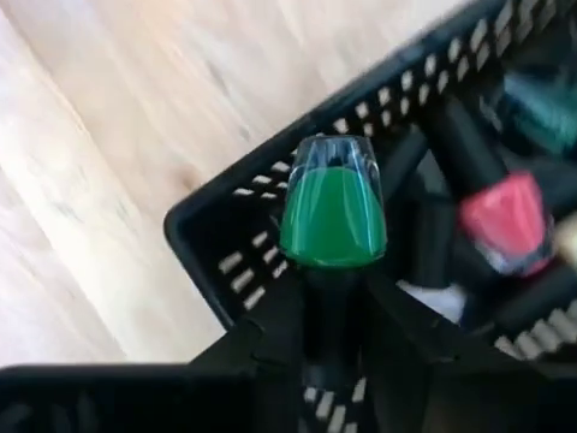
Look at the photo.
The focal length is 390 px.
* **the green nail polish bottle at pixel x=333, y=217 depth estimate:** 9cm
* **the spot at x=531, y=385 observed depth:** 4cm
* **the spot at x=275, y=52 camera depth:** 15cm
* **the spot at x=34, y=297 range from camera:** 18cm
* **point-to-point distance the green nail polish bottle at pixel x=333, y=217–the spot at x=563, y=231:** 9cm
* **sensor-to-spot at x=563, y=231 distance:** 13cm
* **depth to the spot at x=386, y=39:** 14cm
